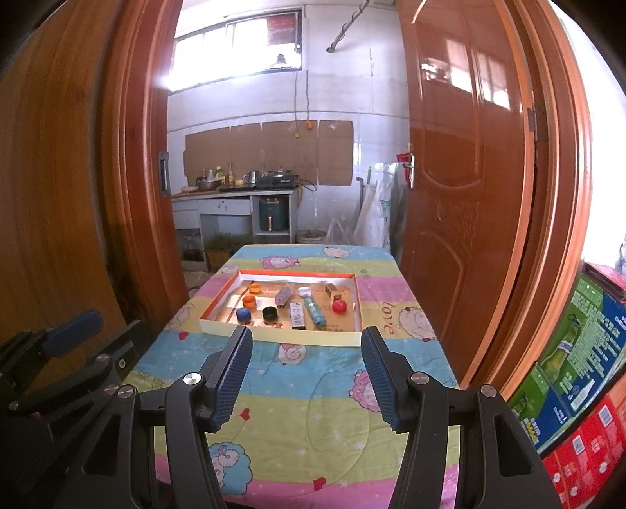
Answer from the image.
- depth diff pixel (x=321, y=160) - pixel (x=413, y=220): 104 cm
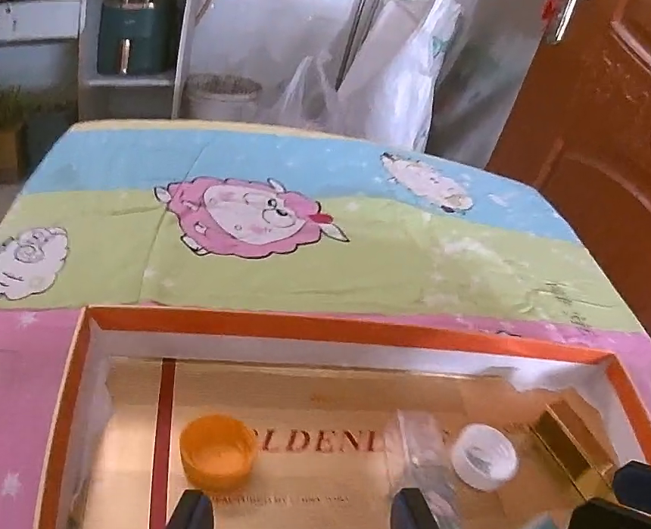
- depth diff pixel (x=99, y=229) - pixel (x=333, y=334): 7 cm
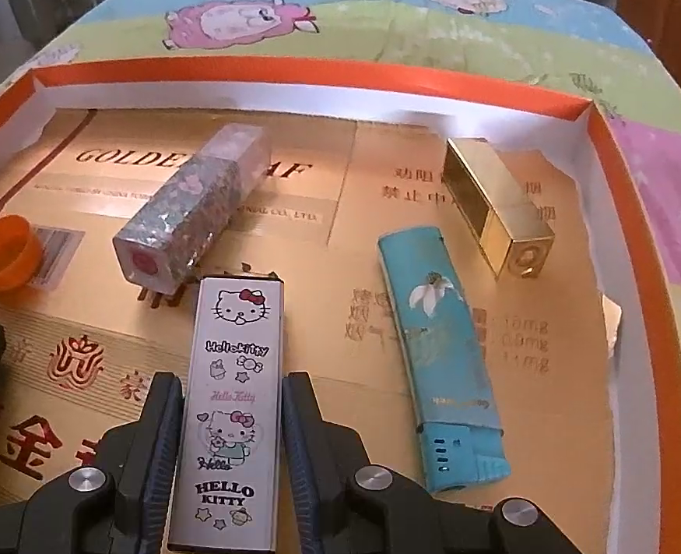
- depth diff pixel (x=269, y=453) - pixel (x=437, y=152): -10 cm
